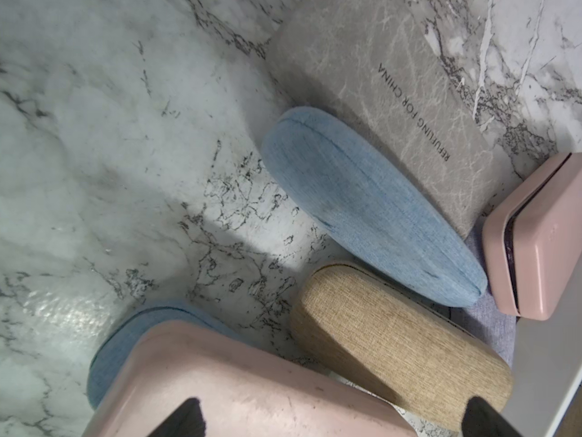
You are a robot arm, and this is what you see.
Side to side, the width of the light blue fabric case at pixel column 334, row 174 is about 0.050 meters.
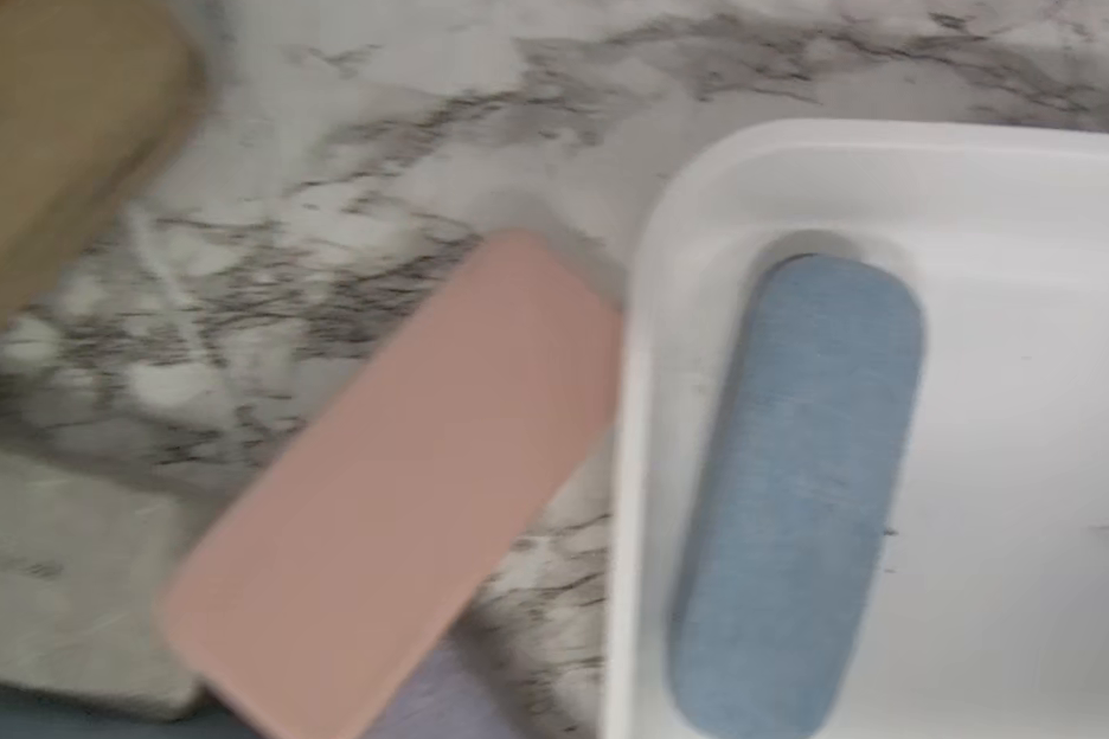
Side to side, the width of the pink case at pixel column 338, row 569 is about 0.065 meters.
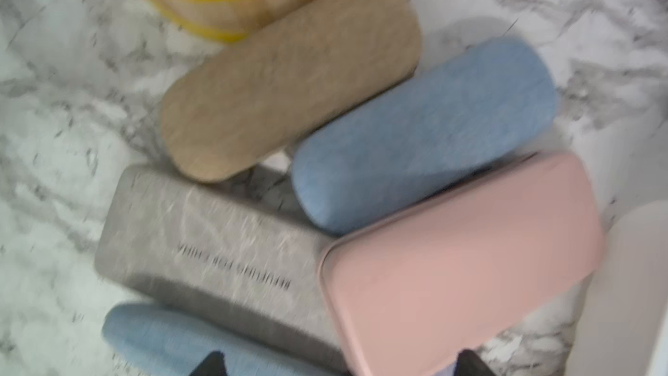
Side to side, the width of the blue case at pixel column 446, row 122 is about 0.058 meters.
